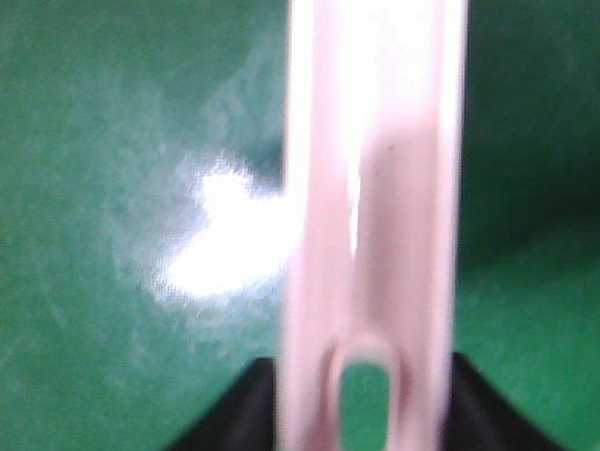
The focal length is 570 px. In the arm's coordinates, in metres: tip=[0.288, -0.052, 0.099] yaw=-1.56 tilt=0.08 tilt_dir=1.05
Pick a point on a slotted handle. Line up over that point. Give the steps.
Slotted handle: at (371, 286)
Where the gripper would land: (357, 393)
Gap right in the picture: about 0.001 m
Gap up in the picture: about 0.021 m
Picture right, in the arm's axes = (cos(yaw), sin(yaw)) = (cos(-1.56), sin(-1.56)) = (0.011, -1.000)
Picture up, in the arm's axes = (-sin(yaw), cos(yaw)) = (1.000, 0.011)
Move = gap right * picture right + gap up * picture up = 0.001 * (0.011, -1.000) + 0.021 * (1.000, 0.011) = (0.021, -0.001) m
Target = tip + move = (0.288, -0.052) + (0.021, -0.001) = (0.309, -0.053) m
Distance to move = sqrt(0.021^2 + (-0.001)^2) = 0.021 m
Lined up before moving (within 0.02 m)? 0.021 >= 0.02, so no
